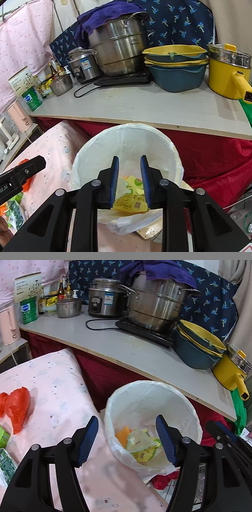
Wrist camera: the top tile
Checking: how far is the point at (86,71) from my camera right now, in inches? 26.3 inches
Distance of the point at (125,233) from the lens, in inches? 8.0 inches
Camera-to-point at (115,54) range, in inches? 16.7 inches
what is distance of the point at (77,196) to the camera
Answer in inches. 2.7 inches
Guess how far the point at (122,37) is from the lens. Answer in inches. 14.7 inches
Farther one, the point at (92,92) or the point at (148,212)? the point at (92,92)
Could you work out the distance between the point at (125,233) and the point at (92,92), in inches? 22.8 inches
